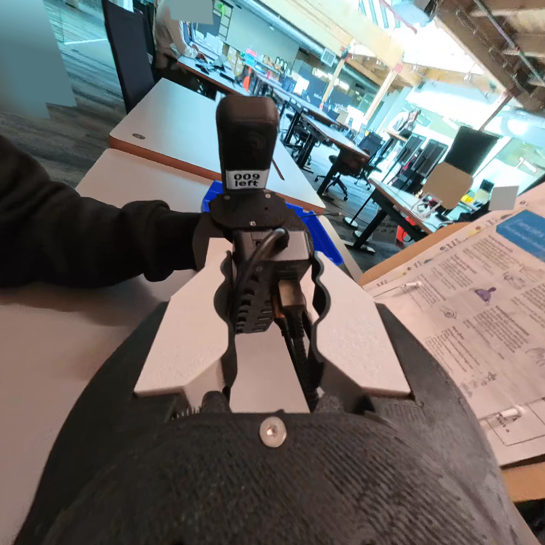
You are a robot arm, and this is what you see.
Prompt: For this image, is the camera closer to pixel (172,180) or not, when compared with pixel (385,196)?
A: Yes
B: No
Response: A

Prompt: If I'm looking through this camera, how far away is pixel (198,115)?
A: 10.4 feet
B: 6.3 feet
C: 3.8 feet
Response: C

Prompt: From where this photo was taken, how far away is pixel (469,355)?
A: 1.8 feet
B: 1.0 feet
Response: B

Prompt: Report the depth value at pixel (339,129).
A: 15.7 feet
B: 8.8 feet
C: 2.8 feet
D: 4.9 feet
Response: A

Prompt: which of pixel (166,55) and pixel (529,20) does the camera see from farther away
A: pixel (529,20)
B: pixel (166,55)
Response: A

Prompt: Give the 3D distance separating pixel (172,180) and pixel (469,355).
A: 2.5 feet
B: 1.7 feet
Response: A

